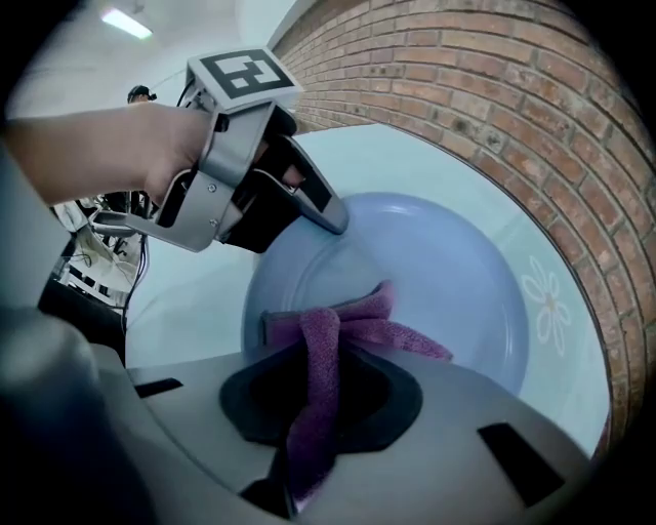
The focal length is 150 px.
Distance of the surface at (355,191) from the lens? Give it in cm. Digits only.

22.4

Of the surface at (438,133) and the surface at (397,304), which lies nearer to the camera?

surface at (397,304)

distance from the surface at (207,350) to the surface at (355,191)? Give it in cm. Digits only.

27.1

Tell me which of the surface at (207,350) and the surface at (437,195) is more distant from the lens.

surface at (437,195)

